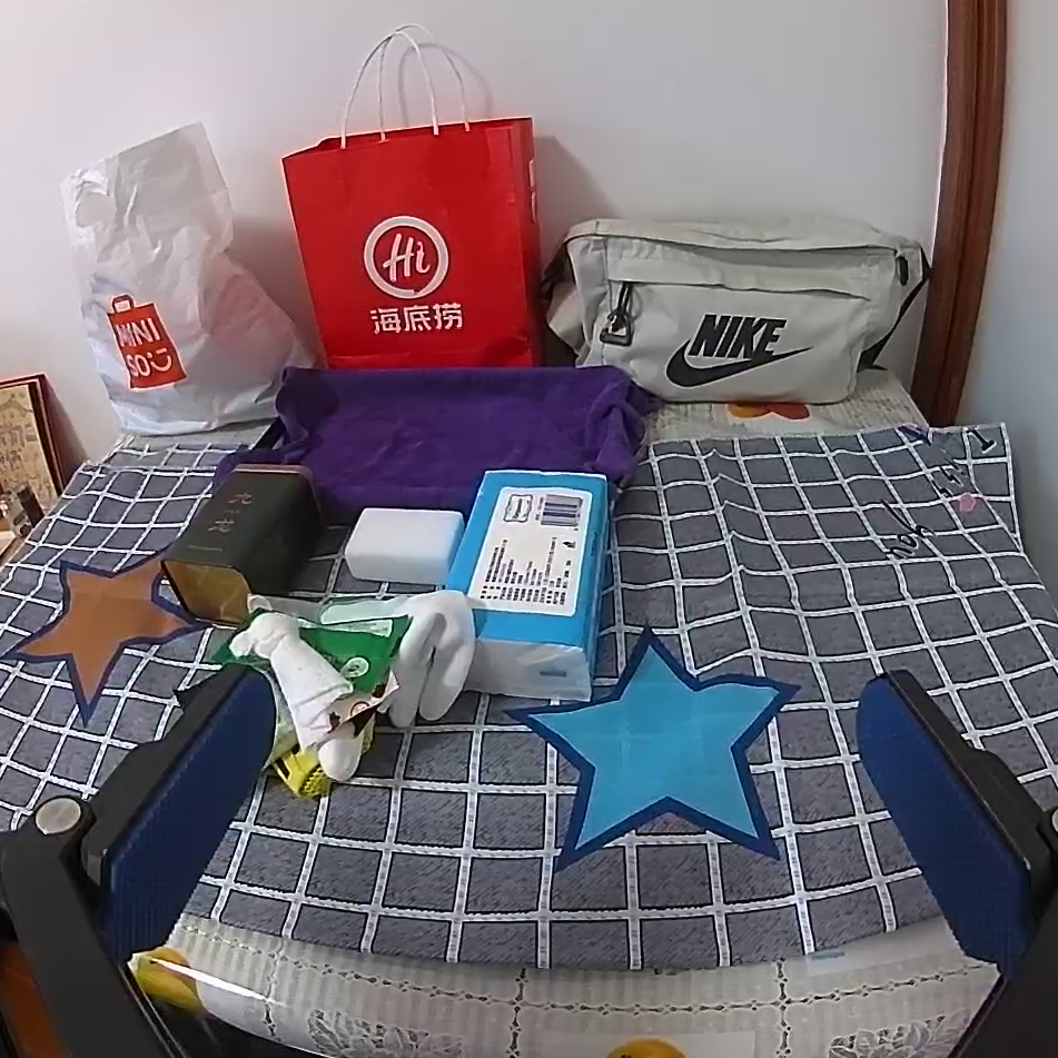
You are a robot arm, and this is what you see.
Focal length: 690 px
Reading the image from right to left, which do you come to first, the blue star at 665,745 or the white sponge block at 394,544? the blue star
Starting at the white sponge block at 394,544 in the picture, which horizontal direction leads away from the blue star, left or right? left
